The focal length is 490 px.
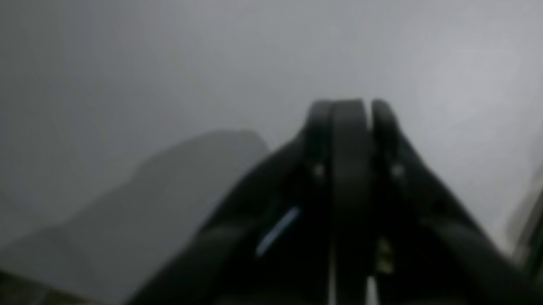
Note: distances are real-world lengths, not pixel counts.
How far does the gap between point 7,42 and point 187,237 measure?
7.4 centimetres

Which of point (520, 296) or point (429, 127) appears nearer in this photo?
point (520, 296)

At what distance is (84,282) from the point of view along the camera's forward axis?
15.0cm

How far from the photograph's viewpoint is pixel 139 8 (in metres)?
0.153

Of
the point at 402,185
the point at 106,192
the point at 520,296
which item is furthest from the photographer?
the point at 106,192

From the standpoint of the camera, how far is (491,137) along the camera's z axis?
0.153 metres

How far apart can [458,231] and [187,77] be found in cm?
10.3

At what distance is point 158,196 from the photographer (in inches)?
5.97

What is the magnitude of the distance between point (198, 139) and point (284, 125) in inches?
1.02

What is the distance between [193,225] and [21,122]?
56mm

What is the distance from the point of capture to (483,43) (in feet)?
0.502

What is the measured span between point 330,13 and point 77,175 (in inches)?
3.53

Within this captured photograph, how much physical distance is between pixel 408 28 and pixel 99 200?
10.8 centimetres

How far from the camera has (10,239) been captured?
5.87 inches

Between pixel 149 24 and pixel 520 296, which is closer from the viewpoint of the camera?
pixel 520 296

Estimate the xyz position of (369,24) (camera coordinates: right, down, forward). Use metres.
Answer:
(0.032, -0.041, 0.154)

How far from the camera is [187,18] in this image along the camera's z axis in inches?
6.04

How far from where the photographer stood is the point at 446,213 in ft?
0.249

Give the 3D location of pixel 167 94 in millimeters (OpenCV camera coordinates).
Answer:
(-30, -17, 153)

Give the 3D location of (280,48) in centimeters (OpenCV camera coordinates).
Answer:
(0.3, -3.2, 15.4)

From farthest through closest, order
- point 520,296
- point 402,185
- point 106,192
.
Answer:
point 106,192 > point 402,185 > point 520,296

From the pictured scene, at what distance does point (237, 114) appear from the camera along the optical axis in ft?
0.502
